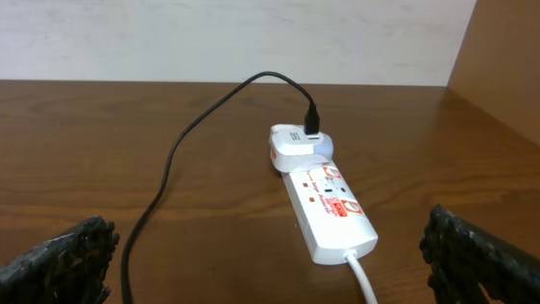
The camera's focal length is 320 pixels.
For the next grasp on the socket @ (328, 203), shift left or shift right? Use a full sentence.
With the gripper as reference, the socket @ (328, 203) sits to the right.

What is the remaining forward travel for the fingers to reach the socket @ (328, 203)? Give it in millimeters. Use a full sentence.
Depth-wise, along the approach, the socket @ (328, 203) lies in front of the fingers by 186 mm.

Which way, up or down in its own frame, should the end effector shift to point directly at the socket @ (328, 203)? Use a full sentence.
In the end effector's frame, the vertical direction toward the socket @ (328, 203) is down.

